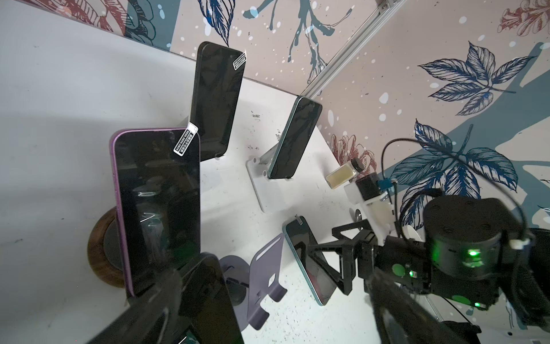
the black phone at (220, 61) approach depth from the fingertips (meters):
0.195
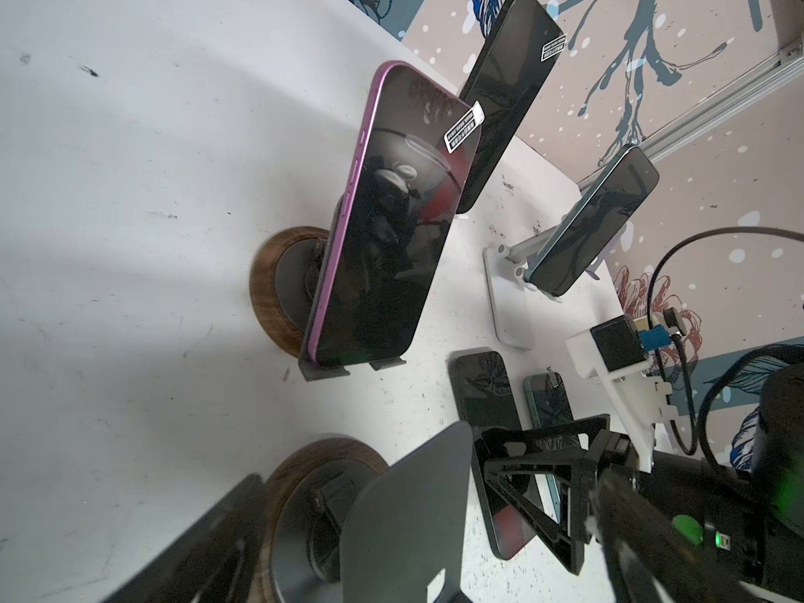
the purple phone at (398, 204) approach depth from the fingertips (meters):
0.111
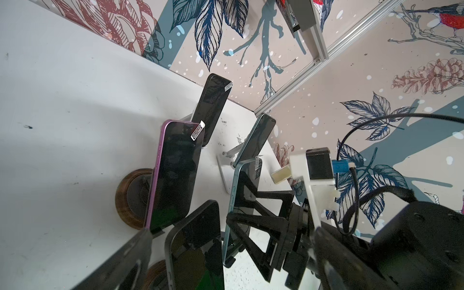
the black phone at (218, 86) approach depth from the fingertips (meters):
0.250
